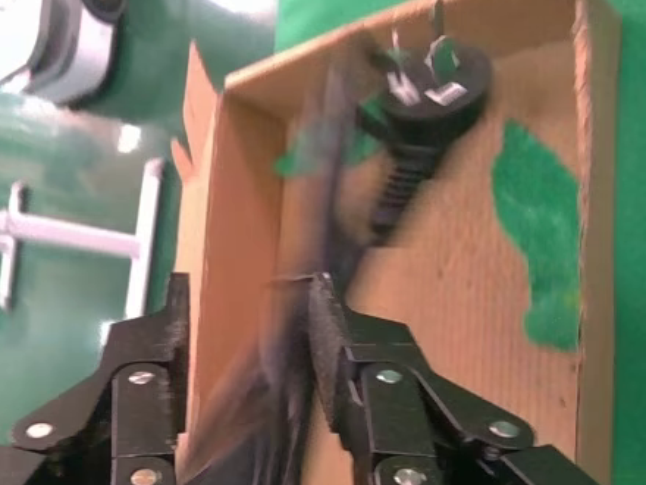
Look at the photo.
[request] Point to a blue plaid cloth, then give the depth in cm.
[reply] Not found.
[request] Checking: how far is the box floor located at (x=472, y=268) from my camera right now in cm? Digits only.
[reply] 29
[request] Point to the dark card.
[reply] Can't see any dark card.
